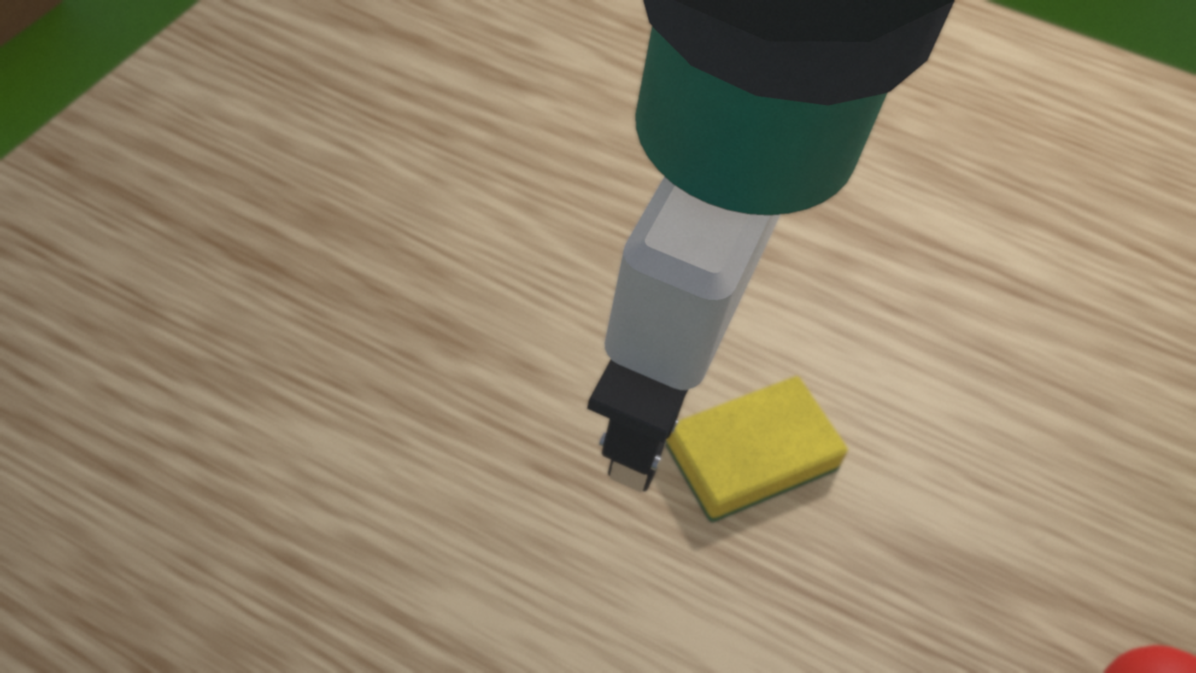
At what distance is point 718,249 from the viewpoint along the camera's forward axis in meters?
0.267

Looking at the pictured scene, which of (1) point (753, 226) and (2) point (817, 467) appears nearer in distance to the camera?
(1) point (753, 226)

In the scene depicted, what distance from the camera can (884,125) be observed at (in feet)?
2.829

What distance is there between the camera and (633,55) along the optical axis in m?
0.893

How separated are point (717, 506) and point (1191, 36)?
2.196 m

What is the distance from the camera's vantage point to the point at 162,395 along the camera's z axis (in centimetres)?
68.2

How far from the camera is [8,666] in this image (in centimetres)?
58.0

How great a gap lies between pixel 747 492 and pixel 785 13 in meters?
0.467

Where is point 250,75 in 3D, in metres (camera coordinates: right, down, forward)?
(-0.266, -0.200, 0.853)

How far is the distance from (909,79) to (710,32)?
28.33 inches

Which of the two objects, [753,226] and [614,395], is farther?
[614,395]

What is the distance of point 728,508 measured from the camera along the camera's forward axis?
25.35 inches

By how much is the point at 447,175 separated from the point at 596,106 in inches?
5.28

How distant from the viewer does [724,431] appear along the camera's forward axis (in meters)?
0.660

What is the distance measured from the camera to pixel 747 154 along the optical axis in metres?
0.254

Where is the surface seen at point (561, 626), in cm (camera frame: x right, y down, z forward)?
(-2.0, 15.9, 61.0)

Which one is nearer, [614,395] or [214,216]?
[614,395]

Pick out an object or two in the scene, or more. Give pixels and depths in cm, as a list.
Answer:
- sponge (755, 448): 65.4 cm
